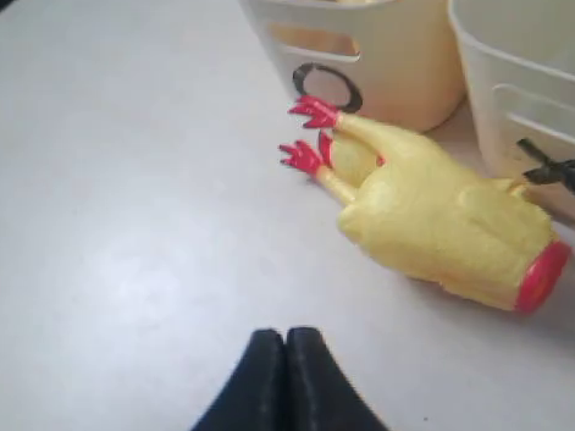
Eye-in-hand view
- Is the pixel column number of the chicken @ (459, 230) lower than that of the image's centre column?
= no
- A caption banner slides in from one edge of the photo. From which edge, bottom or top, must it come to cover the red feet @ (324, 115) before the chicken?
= top
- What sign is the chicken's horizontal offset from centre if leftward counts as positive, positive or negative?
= negative
